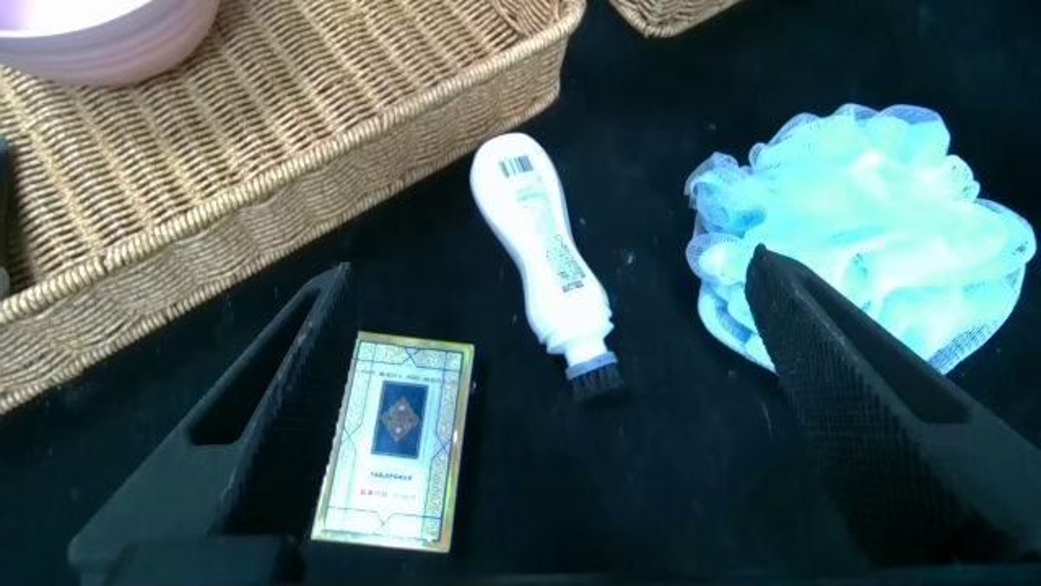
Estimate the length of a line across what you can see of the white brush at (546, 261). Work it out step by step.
Actual span ≈ 13.4 cm
Edges: (496, 139), (590, 369)
Span in pixels = √((590 - 496)² + (369 - 139)²) = 248 px
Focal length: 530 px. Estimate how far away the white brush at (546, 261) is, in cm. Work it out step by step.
Depth = focal length × actual span / span in pixels = 530 × 13.4 / 248 = 28.6 cm
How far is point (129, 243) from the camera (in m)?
0.21
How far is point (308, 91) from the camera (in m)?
0.32
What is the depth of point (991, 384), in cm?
30.4
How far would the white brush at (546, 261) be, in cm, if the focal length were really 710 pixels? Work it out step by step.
Depth = focal length × actual span / span in pixels = 710 × 13.4 / 248 = 38.4 cm
